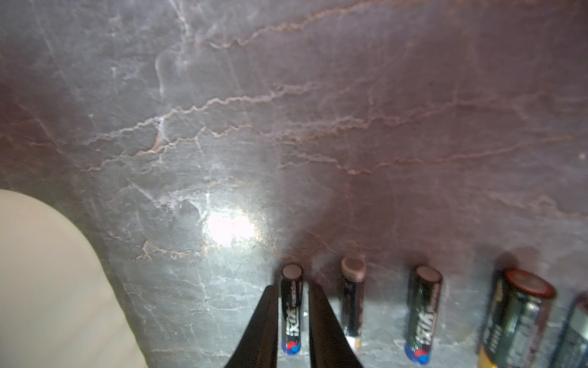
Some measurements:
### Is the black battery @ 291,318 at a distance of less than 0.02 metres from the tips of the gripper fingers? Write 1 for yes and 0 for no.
1

